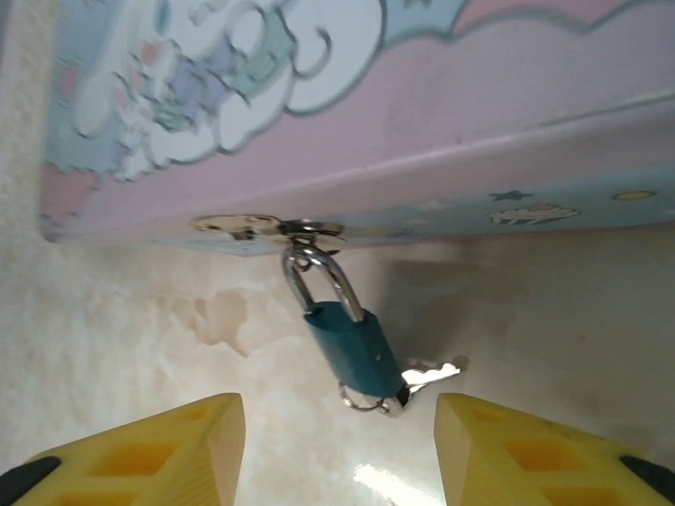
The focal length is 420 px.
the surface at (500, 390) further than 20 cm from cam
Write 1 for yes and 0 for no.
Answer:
0
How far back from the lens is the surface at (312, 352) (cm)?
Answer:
It's roughly 15.1 cm from the lens.
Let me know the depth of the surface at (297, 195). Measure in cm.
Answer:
Somewhere near 6.5 cm.
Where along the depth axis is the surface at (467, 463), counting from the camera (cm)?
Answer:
7.2 cm from the camera.
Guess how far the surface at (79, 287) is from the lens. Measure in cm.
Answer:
Estimated at 29.0 cm.
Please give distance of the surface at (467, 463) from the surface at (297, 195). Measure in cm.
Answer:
About 5.4 cm.
